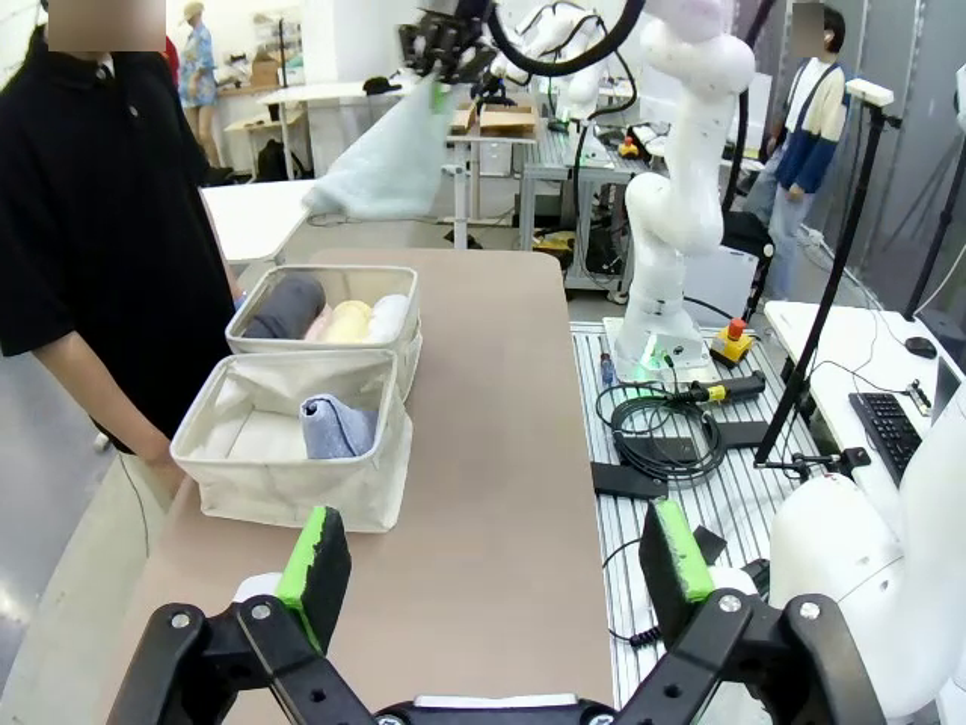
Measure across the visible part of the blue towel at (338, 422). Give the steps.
Physical size ≈ 6.6 cm
Endpoints: (338, 401), (338, 458)
Size in the image = 458 - 401 = 57 px
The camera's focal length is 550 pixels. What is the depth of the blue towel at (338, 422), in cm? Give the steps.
Distance = focal length * physical size / size in the image = 550 * 6.6 / 57 = 63.7 cm
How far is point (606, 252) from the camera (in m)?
2.811
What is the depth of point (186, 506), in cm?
68.5
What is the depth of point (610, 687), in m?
0.515
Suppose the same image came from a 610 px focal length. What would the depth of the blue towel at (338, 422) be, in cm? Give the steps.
Distance = focal length * physical size / size in the image = 610 * 6.6 / 57 = 70.6 cm
